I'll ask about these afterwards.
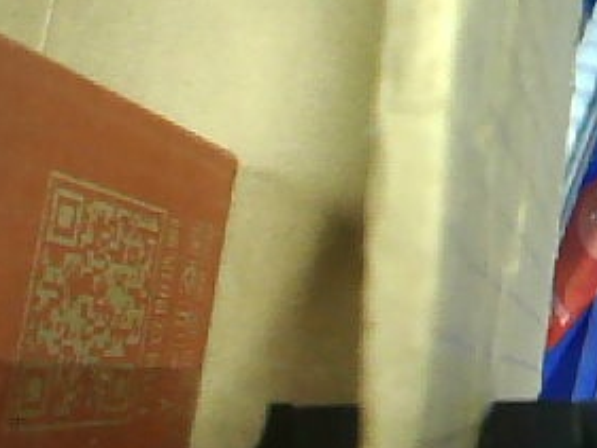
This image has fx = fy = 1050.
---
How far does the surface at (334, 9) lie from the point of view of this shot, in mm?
280 millimetres

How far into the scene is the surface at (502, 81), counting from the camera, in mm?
107 millimetres

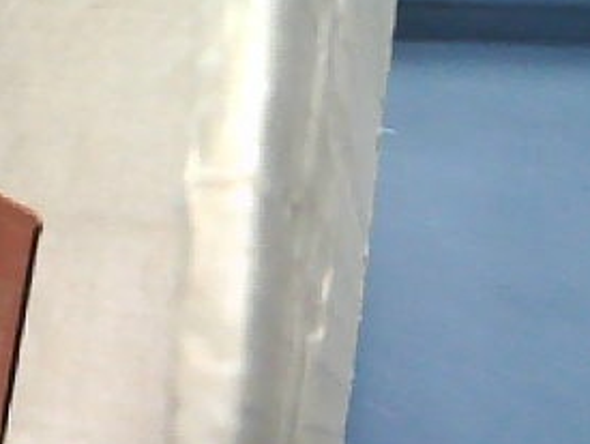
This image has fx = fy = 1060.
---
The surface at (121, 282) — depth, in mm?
280 millimetres

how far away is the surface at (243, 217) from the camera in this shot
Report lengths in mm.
86 millimetres

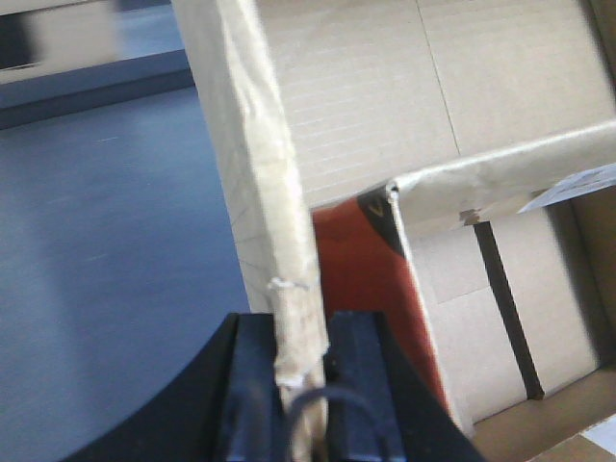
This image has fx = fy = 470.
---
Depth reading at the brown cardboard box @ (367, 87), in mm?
303 millimetres

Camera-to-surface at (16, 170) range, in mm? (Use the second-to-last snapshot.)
286 millimetres

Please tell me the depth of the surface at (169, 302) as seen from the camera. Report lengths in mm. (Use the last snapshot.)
581 millimetres

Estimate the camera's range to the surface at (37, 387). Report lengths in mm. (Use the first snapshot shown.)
171 millimetres

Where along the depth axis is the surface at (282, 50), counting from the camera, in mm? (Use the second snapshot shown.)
90 millimetres

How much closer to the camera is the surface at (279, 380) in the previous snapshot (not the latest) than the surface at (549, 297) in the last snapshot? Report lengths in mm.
217 millimetres

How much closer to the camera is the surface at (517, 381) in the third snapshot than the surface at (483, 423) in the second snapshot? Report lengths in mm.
275 millimetres

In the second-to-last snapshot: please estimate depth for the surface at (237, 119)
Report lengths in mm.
88 millimetres

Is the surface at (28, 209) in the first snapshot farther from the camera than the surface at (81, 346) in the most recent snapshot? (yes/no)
no

